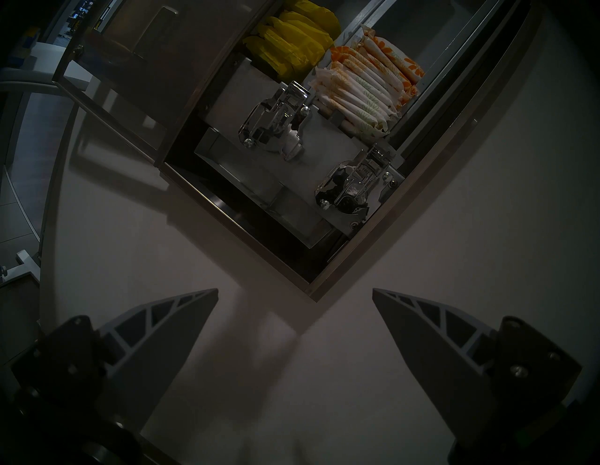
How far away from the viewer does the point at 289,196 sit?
12.27 inches

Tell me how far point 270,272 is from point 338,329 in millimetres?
147

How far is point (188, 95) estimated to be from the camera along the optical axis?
0.293 metres

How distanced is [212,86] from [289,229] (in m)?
0.217

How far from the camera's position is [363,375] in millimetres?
381

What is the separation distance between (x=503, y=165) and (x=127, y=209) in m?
0.625

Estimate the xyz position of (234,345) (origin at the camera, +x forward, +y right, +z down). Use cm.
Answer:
(41.3, -11.7, 21.6)

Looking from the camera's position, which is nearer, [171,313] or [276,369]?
[171,313]

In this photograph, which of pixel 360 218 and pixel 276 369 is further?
pixel 276 369

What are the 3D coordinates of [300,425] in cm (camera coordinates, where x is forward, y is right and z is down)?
(43.3, 0.9, 41.6)

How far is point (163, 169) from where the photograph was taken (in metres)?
0.310

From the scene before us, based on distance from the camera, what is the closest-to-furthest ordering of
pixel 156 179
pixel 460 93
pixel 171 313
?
pixel 171 313, pixel 460 93, pixel 156 179

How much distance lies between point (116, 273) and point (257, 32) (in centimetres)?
50.9

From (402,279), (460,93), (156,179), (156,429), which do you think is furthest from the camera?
(156,429)

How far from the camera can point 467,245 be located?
12.10 inches

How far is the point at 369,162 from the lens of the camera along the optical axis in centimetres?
26.3

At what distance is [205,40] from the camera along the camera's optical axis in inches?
10.58

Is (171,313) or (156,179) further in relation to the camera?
(156,179)

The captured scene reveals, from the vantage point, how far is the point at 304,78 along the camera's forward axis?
28.1cm

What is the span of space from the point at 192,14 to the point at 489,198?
49.4 cm

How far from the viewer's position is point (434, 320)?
0.075 meters

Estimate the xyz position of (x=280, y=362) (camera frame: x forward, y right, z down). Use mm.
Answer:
(404, -29, 243)

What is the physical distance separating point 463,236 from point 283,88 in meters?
0.317
